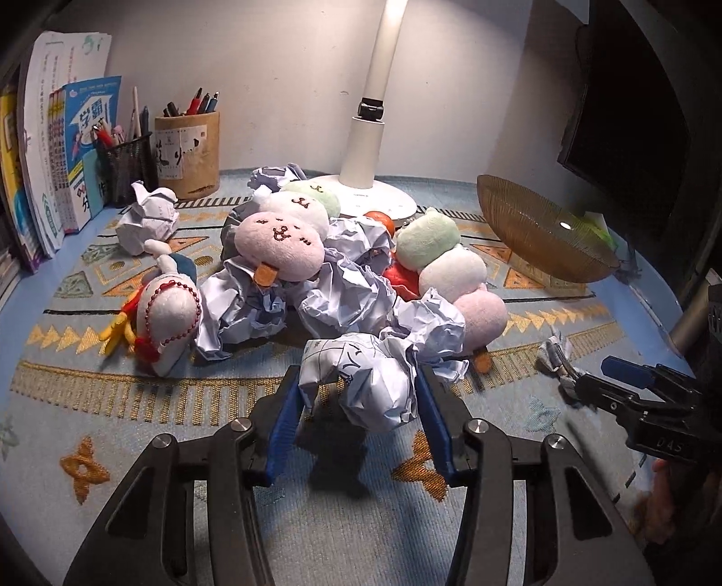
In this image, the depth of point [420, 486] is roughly 5 inches.
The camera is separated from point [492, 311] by 7 inches.
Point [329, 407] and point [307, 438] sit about 1 inch from each other.
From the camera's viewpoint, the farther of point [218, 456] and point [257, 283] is point [257, 283].
